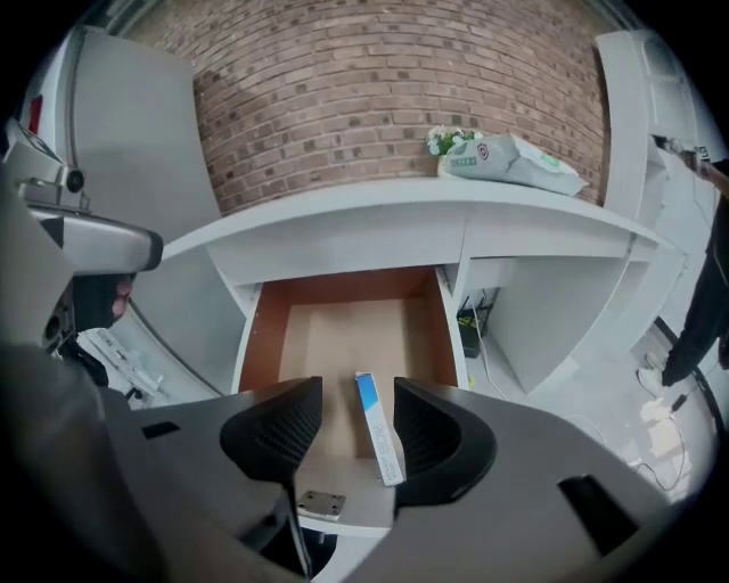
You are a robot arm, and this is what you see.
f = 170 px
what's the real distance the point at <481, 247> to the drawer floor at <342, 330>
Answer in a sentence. The point at <481, 247> and the drawer floor at <342, 330> sit about 254 millimeters from each other.
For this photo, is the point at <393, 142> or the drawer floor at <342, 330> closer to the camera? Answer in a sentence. Looking at the point at <393, 142> and the drawer floor at <342, 330>, what sits nearer the lens is the drawer floor at <342, 330>.
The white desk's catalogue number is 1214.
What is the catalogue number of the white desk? 1214
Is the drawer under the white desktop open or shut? The drawer is open.
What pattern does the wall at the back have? It has a pattern of reddish-brown bricks with pale mortar lines.
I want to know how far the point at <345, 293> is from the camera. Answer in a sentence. In camera coordinates, the point at <345, 293> has a depth of 317 millimeters.
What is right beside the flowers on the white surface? A pale plastic bag or packet
